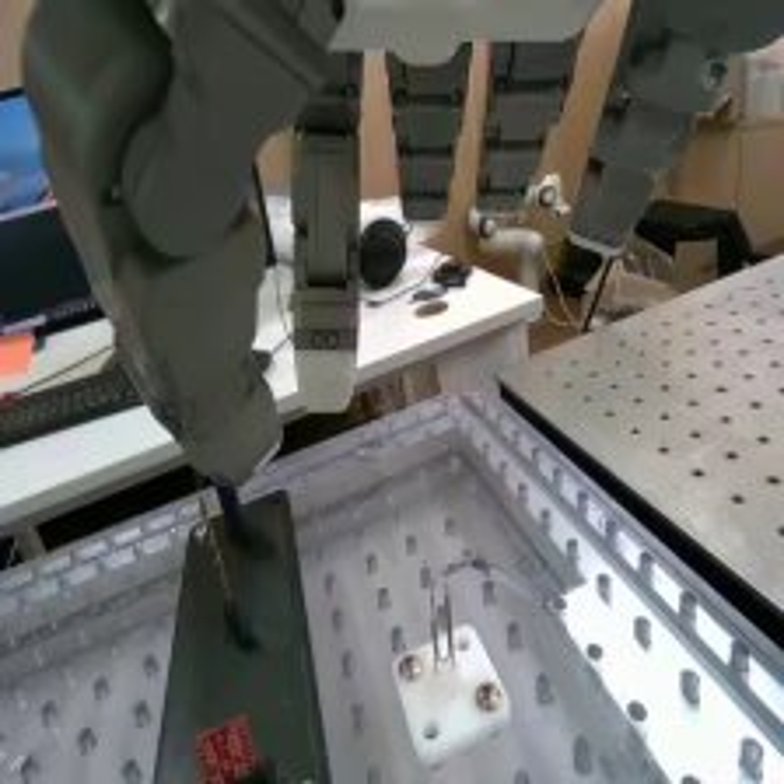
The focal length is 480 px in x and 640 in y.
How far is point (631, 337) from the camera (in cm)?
42.6
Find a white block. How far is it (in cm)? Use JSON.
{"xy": [439, 715], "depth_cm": 18.8}
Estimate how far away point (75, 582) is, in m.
0.323
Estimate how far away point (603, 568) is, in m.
0.237
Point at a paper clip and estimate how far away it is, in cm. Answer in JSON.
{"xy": [449, 628], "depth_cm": 21.5}
